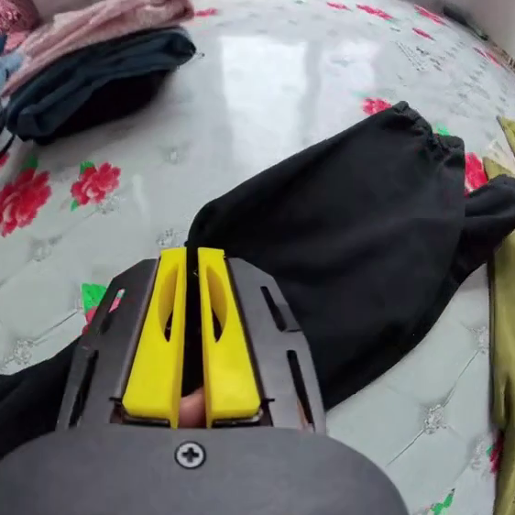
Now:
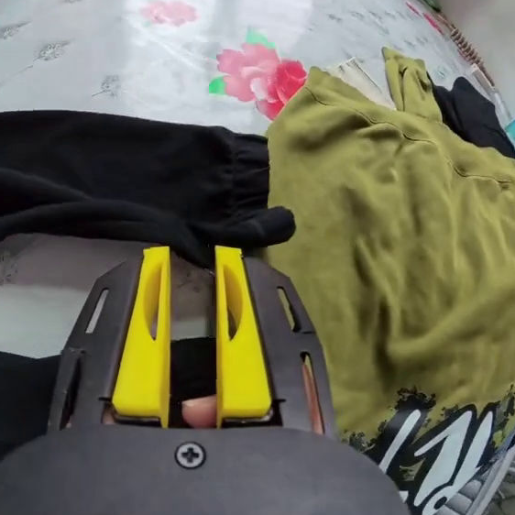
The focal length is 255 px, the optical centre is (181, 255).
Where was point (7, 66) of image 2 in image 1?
[271, 154]
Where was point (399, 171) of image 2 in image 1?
out of view
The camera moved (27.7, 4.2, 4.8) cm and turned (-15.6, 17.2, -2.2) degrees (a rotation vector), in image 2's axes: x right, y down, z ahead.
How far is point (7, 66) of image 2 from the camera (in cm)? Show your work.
Match in image 1: (271, 154)
Lens distortion: too large to triangulate
Estimated depth ≈ 24.9 cm
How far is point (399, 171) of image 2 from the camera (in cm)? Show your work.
Match in image 1: out of view, so can't triangulate
Estimated depth ≈ 23.9 cm
